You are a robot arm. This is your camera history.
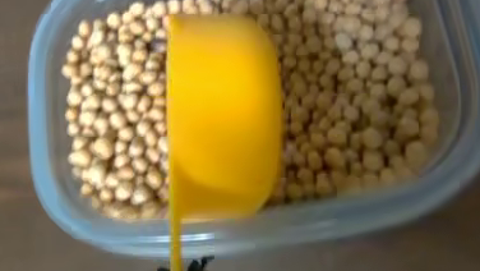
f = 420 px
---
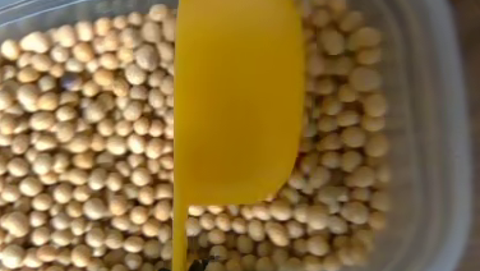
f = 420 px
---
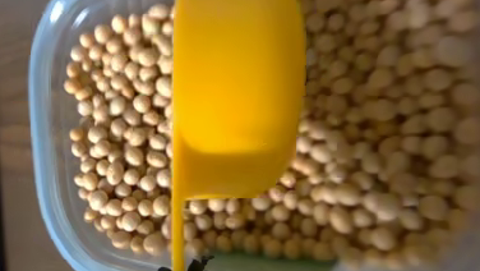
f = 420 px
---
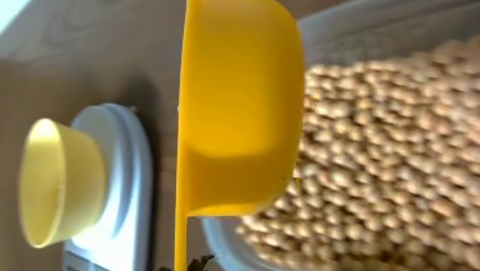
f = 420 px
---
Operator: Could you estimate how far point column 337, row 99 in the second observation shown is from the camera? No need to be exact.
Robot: approximately 0.14 m
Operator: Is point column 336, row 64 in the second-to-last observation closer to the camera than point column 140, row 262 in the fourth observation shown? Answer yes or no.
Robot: yes
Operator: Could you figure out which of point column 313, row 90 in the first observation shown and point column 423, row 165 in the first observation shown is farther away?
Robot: point column 313, row 90 in the first observation shown
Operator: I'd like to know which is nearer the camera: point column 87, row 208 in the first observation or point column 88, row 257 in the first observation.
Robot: point column 87, row 208 in the first observation
